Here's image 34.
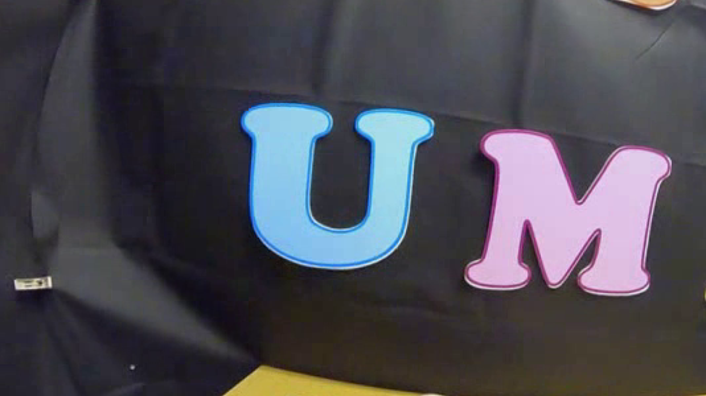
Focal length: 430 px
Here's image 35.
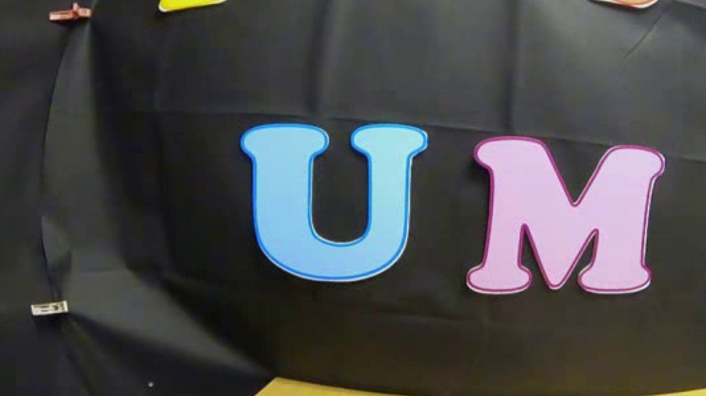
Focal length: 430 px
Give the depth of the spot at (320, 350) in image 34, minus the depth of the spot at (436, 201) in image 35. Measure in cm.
11.0 cm

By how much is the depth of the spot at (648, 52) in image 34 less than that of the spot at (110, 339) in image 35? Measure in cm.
14.5 cm

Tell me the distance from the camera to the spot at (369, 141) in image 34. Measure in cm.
approximately 72.4 cm

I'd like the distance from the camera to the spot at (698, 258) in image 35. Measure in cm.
approximately 61.8 cm

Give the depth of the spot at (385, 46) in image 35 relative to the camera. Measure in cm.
approximately 74.8 cm

